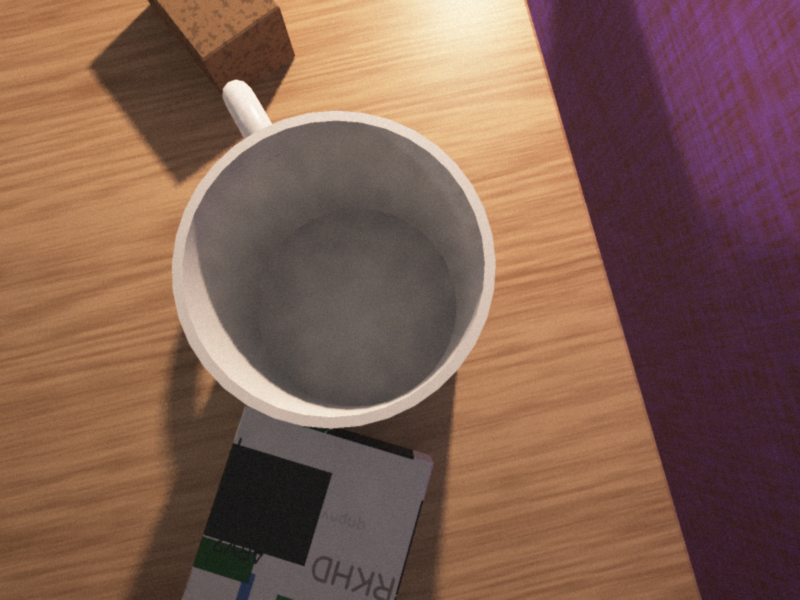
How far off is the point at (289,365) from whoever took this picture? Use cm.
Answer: 24.5 centimeters
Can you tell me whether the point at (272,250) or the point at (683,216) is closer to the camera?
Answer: the point at (272,250)
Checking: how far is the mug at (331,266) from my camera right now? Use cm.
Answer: 25.1 centimeters
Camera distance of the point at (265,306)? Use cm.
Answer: 24.9 centimeters
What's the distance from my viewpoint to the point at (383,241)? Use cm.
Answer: 25.3 centimeters
